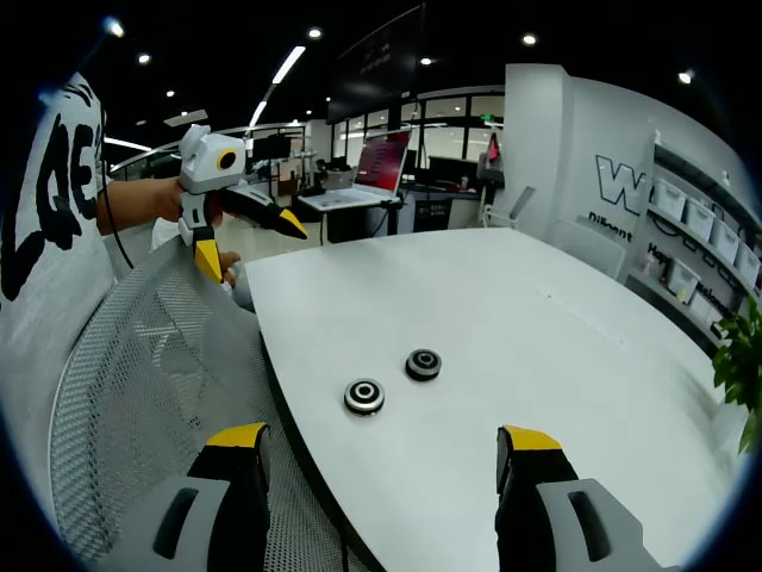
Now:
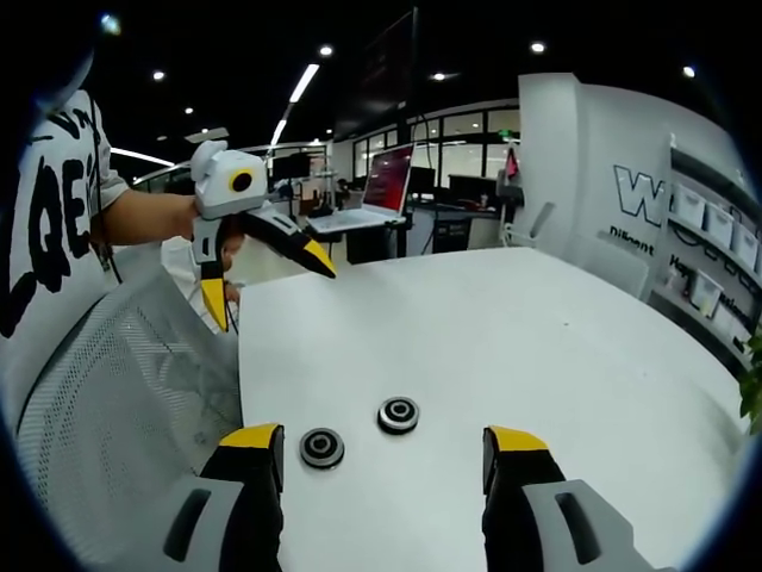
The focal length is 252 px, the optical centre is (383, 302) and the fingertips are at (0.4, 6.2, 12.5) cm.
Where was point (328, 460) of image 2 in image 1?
[370, 405]
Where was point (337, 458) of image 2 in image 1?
[378, 404]
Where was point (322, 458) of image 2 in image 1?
[365, 403]
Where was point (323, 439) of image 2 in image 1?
[366, 386]
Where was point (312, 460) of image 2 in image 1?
[355, 405]
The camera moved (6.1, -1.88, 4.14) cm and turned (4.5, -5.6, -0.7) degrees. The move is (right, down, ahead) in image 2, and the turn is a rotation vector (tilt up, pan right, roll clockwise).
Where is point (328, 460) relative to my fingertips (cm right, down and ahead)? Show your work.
Same point in image 1: (370, 405)
Lens distortion: too large to triangulate
Depth ≈ 19.2 cm
Right of the camera ≈ -5.0 cm
Down from the camera ≈ 14.3 cm
From the fingertips = (right, down, depth) - fingertips = (-5.0, 14.3, 19.2) - (0.4, 6.2, 12.5) = (-5.4, 8.1, 6.7) cm
Would closing now pinch that exact spot? no
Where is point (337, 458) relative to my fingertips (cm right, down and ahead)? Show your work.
Same point in image 1: (378, 404)
Lens distortion: too large to triangulate
Depth ≈ 19.6 cm
Right of the camera ≈ -4.2 cm
Down from the camera ≈ 14.1 cm
From the fingertips = (right, down, depth) - fingertips = (-4.2, 14.1, 19.6) - (0.4, 6.2, 12.5) = (-4.6, 7.9, 7.1) cm
Would closing now pinch that exact spot? no
